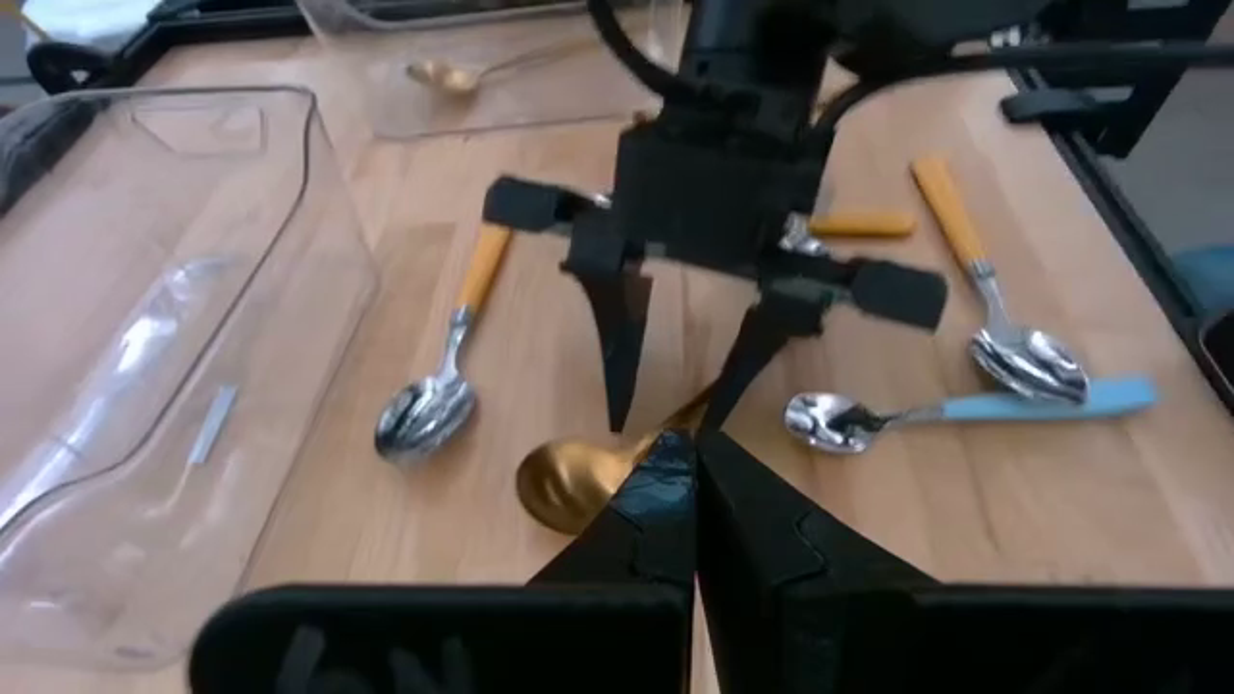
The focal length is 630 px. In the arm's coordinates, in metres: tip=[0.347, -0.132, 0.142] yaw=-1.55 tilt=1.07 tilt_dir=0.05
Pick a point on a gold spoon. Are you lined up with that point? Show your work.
Gold spoon: at (571, 475)
Spot straight below the gripper: (672, 679)
Offset right in the picture ≈ -0.037 m
Offset up in the picture ≈ 0.067 m
Picture right, in the arm's axes = (cos(yaw), sin(yaw)) = (cos(-1.55), sin(-1.55)) = (0.021, -1.000)
Picture up, in the arm's axes = (-sin(yaw), cos(yaw)) = (1.000, 0.021)
Move = offset right * picture right + offset up * picture up = -0.037 * (0.021, -1.000) + 0.067 * (1.000, 0.021) = (0.066, 0.038) m
Target = tip + move = (0.347, -0.132) + (0.066, 0.038) = (0.413, -0.094) m
Distance to move = sqrt(0.066^2 + 0.038^2) = 0.076 m
Lined up (within 0.02 m)? 0.076 >= 0.02, so no
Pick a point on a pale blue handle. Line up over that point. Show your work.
Pale blue handle: at (1121, 396)
Spot straight below the gripper: (672, 679)
Offset right in the picture ≈ 0.198 m
Offset up in the picture ≈ 0.105 m
Picture right, in the arm's axes = (cos(yaw), sin(yaw)) = (cos(-1.55), sin(-1.55)) = (0.021, -1.000)
Picture up, in the arm's axes = (-sin(yaw), cos(yaw)) = (1.000, 0.021)
Move = offset right * picture right + offset up * picture up = 0.198 * (0.021, -1.000) + 0.105 * (1.000, 0.021) = (0.109, -0.196) m
Target = tip + move = (0.347, -0.132) + (0.109, -0.196) = (0.456, -0.328) m
Distance to move = sqrt(0.109^2 + (-0.196)^2) = 0.224 m
Lined up to begin with (within 0.02 m)? 0.224 >= 0.02, so no
